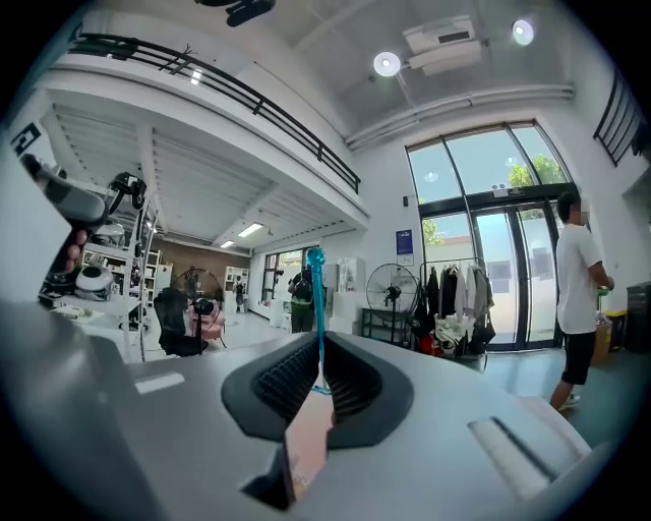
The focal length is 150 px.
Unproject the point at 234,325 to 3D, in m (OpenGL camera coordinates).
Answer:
(-2.690, -2.003, -3.866)

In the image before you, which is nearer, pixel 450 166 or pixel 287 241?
pixel 450 166

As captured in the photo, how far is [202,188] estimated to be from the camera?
7.176ft

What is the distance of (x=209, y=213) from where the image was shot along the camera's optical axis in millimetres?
3079

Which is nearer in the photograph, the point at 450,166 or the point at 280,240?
the point at 450,166

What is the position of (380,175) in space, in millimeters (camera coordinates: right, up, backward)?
(1264, 1878, -3146)

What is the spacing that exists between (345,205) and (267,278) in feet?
14.604

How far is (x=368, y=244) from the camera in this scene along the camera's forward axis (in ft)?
10.119

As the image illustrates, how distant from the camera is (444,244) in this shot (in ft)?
7.647

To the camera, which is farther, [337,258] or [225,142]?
[337,258]

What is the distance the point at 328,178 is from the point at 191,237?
5.507 metres

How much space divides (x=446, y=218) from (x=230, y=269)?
6784 mm

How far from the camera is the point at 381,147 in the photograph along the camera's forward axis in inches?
127.20

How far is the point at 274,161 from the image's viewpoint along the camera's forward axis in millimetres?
1532

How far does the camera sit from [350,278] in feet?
9.319

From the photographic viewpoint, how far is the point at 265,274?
5.731 meters

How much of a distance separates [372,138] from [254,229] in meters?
3.601

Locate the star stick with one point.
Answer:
[317, 304]
